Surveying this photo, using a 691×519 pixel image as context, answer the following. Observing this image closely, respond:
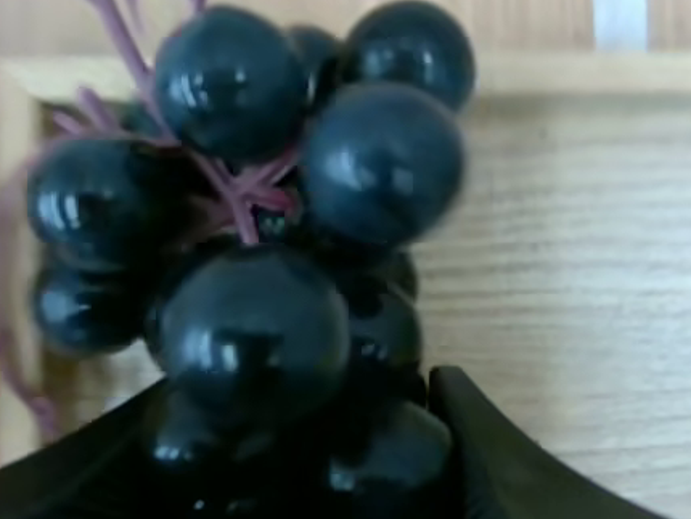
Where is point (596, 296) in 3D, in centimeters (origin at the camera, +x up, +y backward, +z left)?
(-0.8, -13.8, -5.7)

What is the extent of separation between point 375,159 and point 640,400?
9.5cm

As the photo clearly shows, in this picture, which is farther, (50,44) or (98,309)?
(50,44)

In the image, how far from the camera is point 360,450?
8.7cm

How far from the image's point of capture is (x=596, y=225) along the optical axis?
0.137 m

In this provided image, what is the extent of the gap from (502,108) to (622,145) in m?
0.029

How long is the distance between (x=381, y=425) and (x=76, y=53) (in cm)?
12.6

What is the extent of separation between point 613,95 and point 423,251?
54 mm

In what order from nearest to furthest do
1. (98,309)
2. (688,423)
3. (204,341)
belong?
(204,341), (98,309), (688,423)

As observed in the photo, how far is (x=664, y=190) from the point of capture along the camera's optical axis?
135 mm

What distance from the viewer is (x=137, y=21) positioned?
155mm

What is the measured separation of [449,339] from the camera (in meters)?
0.141

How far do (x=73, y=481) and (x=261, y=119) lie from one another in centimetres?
5.3

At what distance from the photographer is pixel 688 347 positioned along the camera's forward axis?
0.135 metres

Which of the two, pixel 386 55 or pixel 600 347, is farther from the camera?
pixel 600 347

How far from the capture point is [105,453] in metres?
0.085

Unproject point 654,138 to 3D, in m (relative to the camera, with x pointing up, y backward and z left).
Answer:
(0.027, -0.134, -0.070)

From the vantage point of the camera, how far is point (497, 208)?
13.9 centimetres

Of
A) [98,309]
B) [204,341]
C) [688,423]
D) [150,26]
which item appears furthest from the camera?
[150,26]

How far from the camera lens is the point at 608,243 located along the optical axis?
137 millimetres

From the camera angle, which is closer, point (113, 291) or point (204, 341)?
point (204, 341)

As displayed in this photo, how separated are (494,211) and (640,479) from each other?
2.71 inches

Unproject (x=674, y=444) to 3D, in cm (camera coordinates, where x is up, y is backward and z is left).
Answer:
(-4.2, -13.6, -7.4)
